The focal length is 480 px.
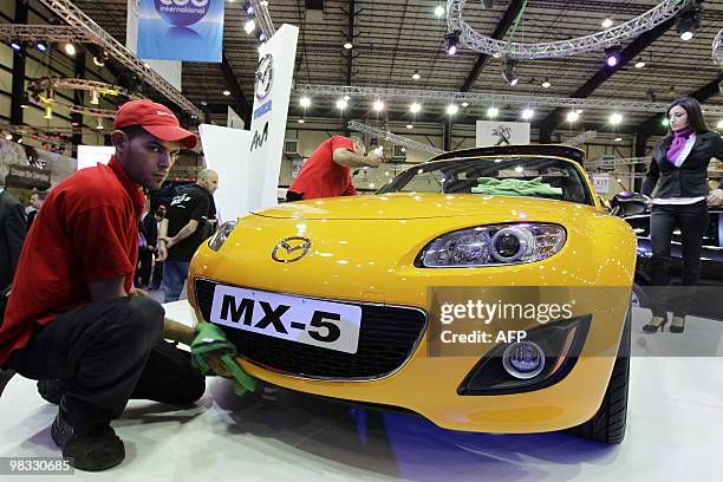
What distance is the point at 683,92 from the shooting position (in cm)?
1580

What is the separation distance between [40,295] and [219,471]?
0.67 metres

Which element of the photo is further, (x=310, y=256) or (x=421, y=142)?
(x=421, y=142)

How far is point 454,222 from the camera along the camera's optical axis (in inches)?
52.5

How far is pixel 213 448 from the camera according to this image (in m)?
1.41

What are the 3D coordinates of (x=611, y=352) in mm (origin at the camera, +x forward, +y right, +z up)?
(1255, 656, -293)

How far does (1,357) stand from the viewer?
1.29 meters

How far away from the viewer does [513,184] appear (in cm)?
221

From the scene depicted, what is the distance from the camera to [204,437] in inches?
58.3

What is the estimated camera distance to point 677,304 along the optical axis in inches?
126

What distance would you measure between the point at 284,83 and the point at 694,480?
3.51 meters

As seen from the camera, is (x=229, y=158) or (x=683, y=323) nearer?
(x=683, y=323)

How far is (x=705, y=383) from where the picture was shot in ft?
7.07

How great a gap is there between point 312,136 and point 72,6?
41.7 feet

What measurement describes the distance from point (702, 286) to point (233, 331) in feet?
11.5

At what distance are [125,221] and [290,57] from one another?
2.87 meters

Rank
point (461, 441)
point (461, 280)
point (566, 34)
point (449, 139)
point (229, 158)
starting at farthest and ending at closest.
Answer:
point (449, 139)
point (566, 34)
point (229, 158)
point (461, 441)
point (461, 280)

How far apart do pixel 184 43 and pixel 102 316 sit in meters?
5.43

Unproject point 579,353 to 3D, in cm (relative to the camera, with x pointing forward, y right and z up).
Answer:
(121, 55, -29)

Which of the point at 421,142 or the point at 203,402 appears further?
the point at 421,142

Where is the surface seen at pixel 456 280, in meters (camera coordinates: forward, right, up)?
(1.19, 0.24, -0.10)

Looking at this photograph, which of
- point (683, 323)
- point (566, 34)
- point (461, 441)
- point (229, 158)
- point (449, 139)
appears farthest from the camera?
point (449, 139)

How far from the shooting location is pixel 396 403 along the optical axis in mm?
1216
